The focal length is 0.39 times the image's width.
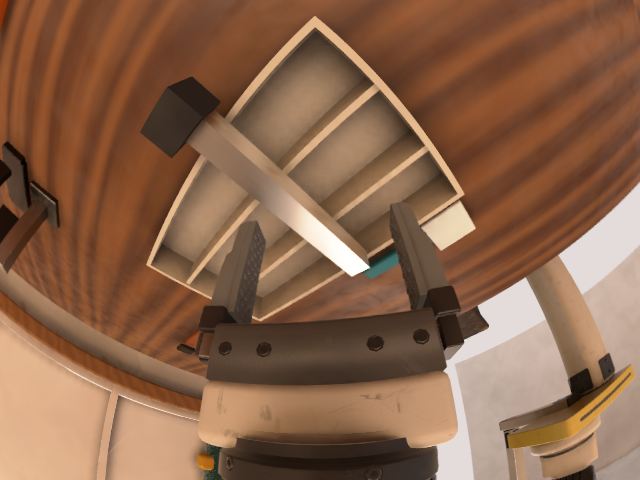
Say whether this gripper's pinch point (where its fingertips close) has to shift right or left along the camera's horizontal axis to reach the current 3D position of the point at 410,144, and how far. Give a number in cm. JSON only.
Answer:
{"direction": "right", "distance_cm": 5.4}

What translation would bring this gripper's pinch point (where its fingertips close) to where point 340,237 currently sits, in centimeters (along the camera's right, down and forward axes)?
(1.1, 0.7, 3.0)

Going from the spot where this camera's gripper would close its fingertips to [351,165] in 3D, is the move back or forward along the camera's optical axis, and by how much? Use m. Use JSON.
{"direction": "forward", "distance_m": 0.036}

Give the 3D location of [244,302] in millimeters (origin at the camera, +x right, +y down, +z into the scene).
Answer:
(-32, 26, 98)

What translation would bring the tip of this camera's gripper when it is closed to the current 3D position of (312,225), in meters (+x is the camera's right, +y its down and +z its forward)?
(-0.007, 0.000, 0.018)

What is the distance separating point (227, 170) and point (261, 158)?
0.019 meters

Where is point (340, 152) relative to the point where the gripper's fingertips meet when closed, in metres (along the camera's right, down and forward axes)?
(0.012, -0.050, 0.029)

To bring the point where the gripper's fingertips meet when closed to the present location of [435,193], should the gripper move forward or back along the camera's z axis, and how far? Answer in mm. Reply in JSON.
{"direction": "forward", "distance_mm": 33}

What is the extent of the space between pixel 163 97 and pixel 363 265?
160mm

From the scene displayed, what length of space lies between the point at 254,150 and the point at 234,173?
0.054 feet

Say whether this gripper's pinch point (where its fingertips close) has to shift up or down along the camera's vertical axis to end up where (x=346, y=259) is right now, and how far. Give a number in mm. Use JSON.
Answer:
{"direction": "down", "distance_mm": 22}

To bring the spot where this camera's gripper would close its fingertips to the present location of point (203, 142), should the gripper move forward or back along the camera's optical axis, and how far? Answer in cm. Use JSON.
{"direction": "back", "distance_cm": 2.4}

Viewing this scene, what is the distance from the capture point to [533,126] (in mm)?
135

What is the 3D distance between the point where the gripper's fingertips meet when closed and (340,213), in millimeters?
35

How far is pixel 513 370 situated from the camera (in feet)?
8.264

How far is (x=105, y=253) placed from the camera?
24.0 cm

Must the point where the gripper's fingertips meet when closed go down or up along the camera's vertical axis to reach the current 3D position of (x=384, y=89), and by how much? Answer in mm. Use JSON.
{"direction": "up", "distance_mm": 65}

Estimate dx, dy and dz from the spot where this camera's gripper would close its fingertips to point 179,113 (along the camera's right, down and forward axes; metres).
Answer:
(-0.063, -0.046, -0.045)

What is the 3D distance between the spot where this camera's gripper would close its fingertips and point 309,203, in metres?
0.023

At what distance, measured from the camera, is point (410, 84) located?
0.129 m
